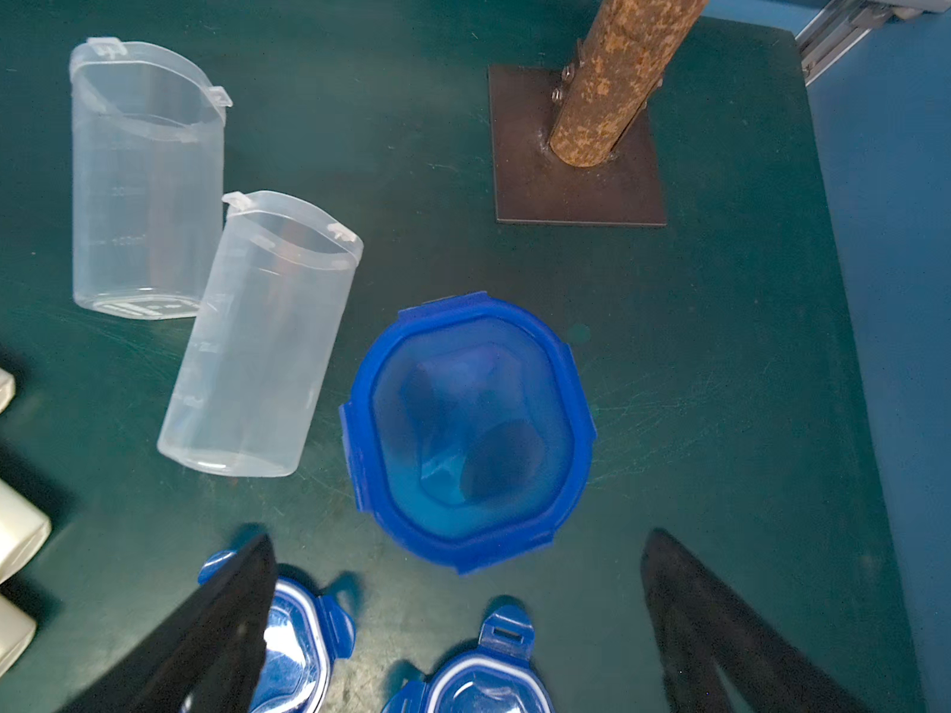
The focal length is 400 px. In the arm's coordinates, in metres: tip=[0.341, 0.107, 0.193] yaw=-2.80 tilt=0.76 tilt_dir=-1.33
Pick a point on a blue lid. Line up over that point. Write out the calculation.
Blue lid: at (487, 681)
Where the gripper would land: (424, 498)
Error right in the picture ≈ 0.041 m
Error up in the picture ≈ -0.099 m
Picture right, in the arm's axes = (cos(yaw), sin(yaw)) = (cos(-2.80), sin(-2.80)) = (-0.942, -0.335)
Picture up, in the arm's axes = (-sin(yaw), cos(yaw)) = (0.335, -0.942)
Move = error right × picture right + error up × picture up = 0.041 × (-0.942, -0.335) + (-0.099) × (0.335, -0.942) = (-0.072, 0.080) m
Target = tip + move = (0.341, 0.107) + (-0.072, 0.080) = (0.269, 0.187) m
Length of the move = √((-0.072)² + 0.080²) = 0.108 m
Lined up already (within 0.02 m)? 0.108 ≥ 0.02, so no
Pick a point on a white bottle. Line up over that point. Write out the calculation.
White bottle: at (3, 528)
Where the gripper would land: (424, 498)
Error right in the picture ≈ -0.233 m
Error up in the picture ≈ -0.015 m
Picture right, in the arm's axes = (cos(yaw), sin(yaw)) = (cos(-2.80), sin(-2.80)) = (-0.942, -0.335)
Picture up, in the arm's axes = (-sin(yaw), cos(yaw)) = (0.335, -0.942)
Move = error right × picture right + error up × picture up = -0.233 × (-0.942, -0.335) + (-0.015) × (0.335, -0.942) = (0.214, 0.092) m
Target = tip + move = (0.341, 0.107) + (0.214, 0.092) = (0.555, 0.199) m
Length of the move = √(0.214² + 0.092²) = 0.233 m
Lined up already (within 0.02 m)? 0.233 ≥ 0.02, so no
